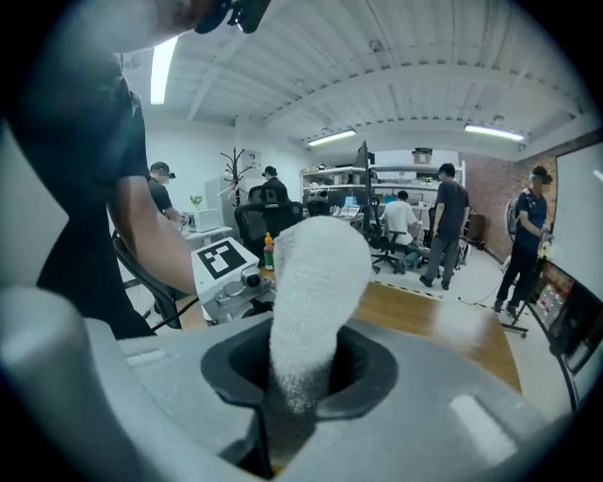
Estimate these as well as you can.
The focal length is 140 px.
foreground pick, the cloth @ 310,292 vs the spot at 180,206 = cloth @ 310,292
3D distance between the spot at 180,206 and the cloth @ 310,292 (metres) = 2.68
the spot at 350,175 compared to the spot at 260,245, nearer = spot at 260,245
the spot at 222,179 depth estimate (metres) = 1.82
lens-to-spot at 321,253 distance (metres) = 0.08
